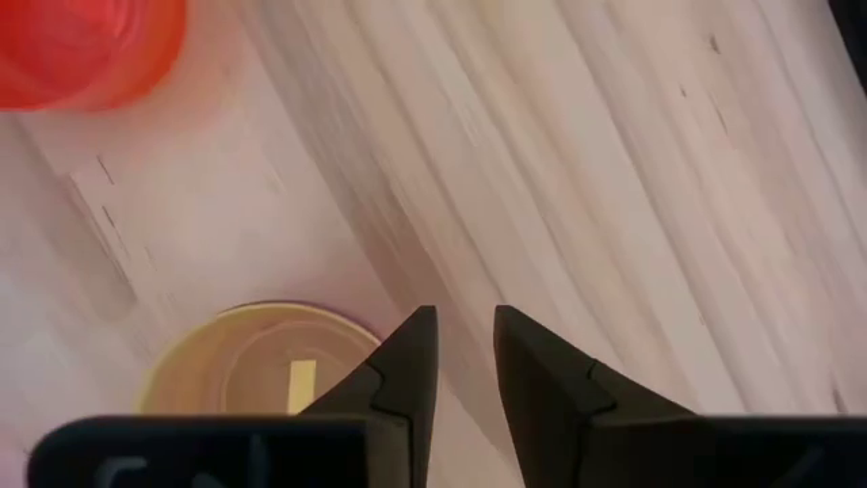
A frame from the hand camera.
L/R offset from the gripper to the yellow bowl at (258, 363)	Left 0.099 meters
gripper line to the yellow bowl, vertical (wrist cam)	Down 0.078 meters
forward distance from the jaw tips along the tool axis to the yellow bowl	0.093 meters
